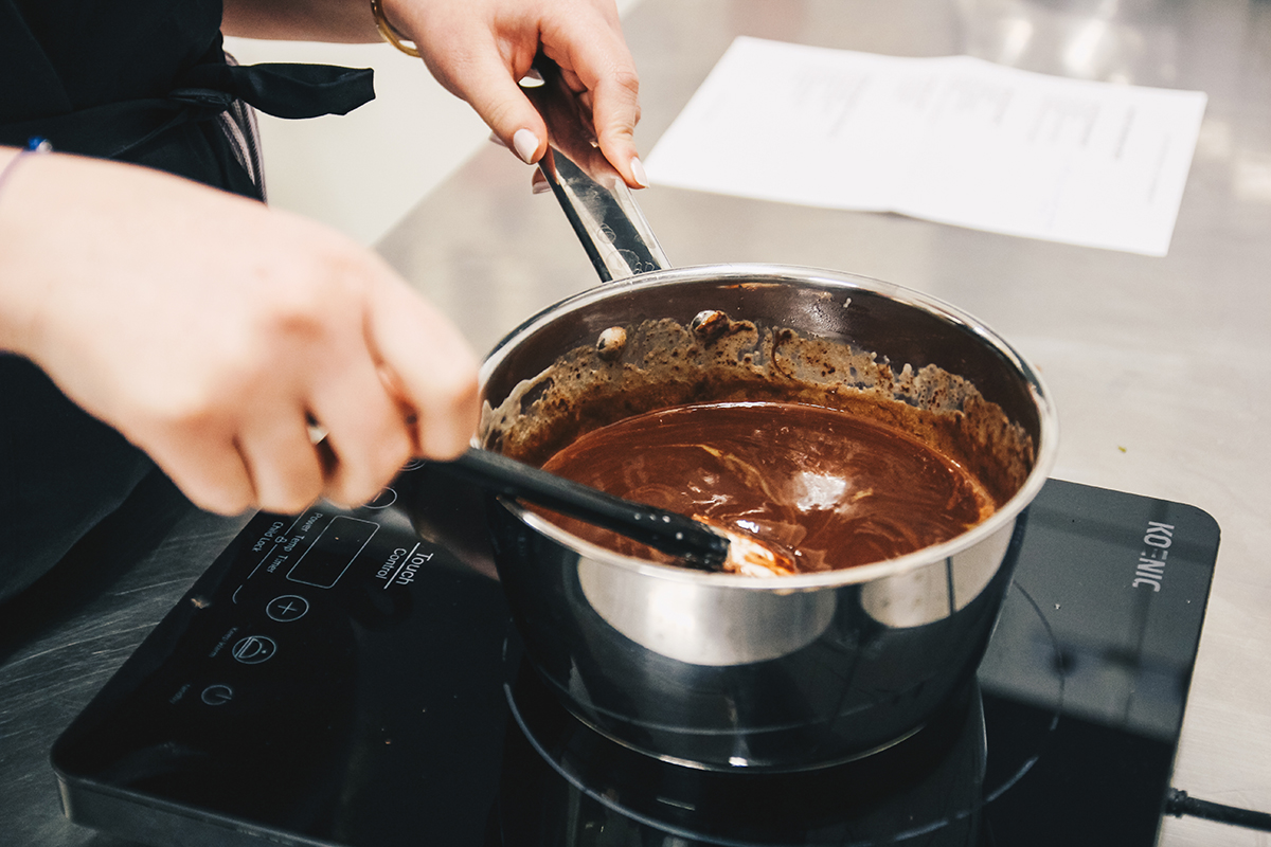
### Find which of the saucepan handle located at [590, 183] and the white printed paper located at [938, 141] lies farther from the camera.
The white printed paper.

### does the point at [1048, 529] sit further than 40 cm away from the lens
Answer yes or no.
Yes.

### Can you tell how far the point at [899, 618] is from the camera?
Roughly 44.9 cm.

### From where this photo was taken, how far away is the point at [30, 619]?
Roughly 57.0 cm.

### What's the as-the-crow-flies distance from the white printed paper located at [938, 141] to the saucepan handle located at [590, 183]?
Roughly 32.8 cm.

